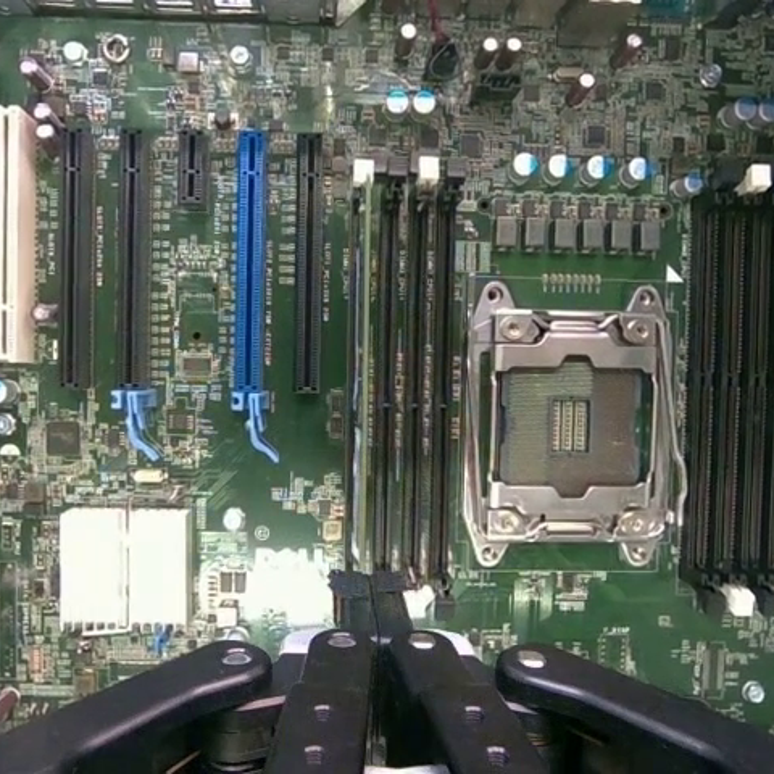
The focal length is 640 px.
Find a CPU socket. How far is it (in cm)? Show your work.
Location: (574, 460)
Endpoints: (573, 312), (573, 540)
Apparent size = 540 − 312 = 228 px
Physical size ≈ 8.3 cm
Depth = focal length × physical size ÷ apparent size = 640 × 8.3 ÷ 228 = 23.3 cm
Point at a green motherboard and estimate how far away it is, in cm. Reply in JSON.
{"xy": [237, 492], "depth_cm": 23.0}
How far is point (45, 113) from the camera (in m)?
0.21
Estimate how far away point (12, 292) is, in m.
0.21
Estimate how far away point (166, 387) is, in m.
0.23
